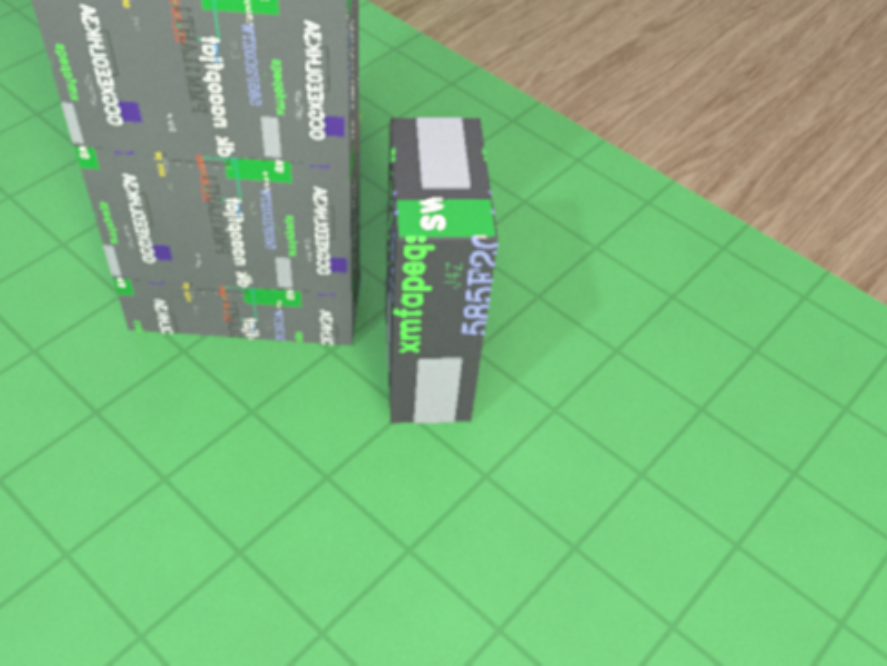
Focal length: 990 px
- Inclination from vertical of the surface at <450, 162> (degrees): 90 degrees
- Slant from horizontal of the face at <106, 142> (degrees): 90 degrees
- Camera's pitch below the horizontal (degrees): 51 degrees
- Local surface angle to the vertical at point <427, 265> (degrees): 0 degrees
